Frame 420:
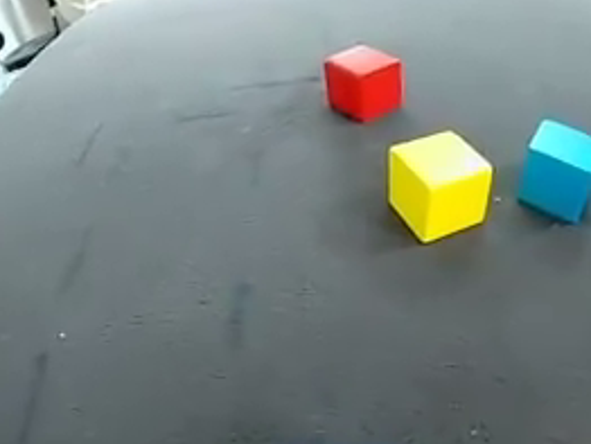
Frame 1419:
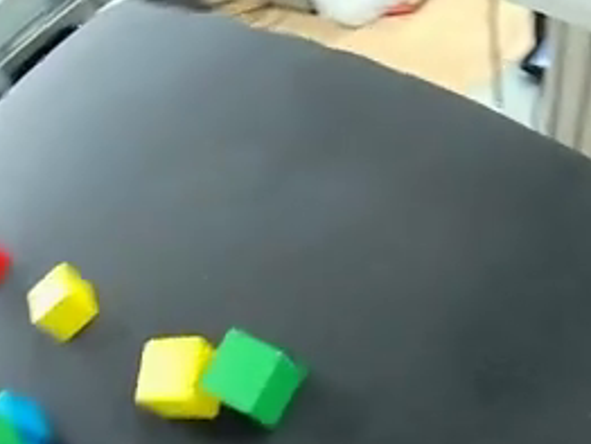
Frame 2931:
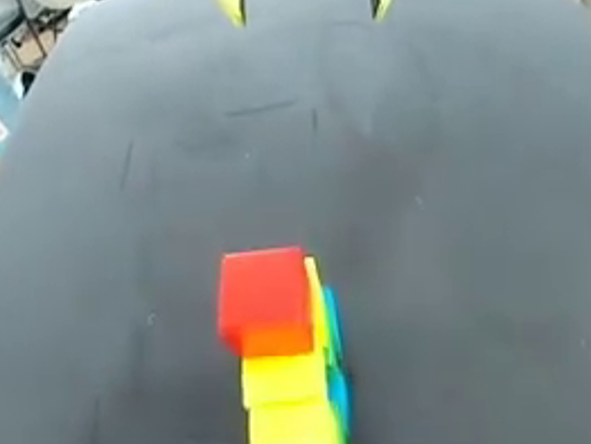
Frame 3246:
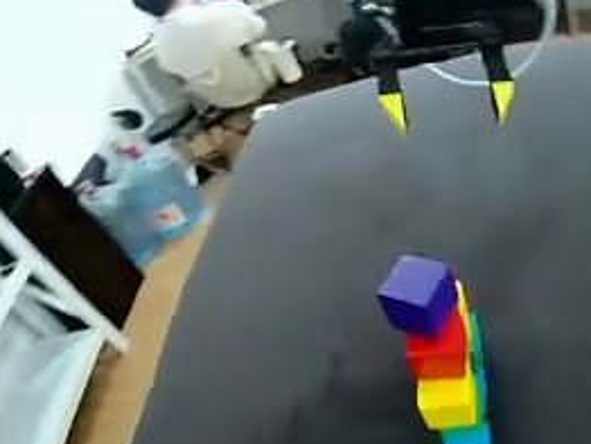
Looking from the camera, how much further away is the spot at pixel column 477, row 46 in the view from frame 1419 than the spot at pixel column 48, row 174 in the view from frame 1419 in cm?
about 111.4 centimetres

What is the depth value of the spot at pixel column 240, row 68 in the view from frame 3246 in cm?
about 209.4 centimetres

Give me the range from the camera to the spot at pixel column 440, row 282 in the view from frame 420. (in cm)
about 17.4 centimetres

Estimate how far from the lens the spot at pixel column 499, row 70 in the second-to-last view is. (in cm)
about 40.0 centimetres

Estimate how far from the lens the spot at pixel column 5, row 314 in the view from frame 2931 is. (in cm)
about 32.7 centimetres

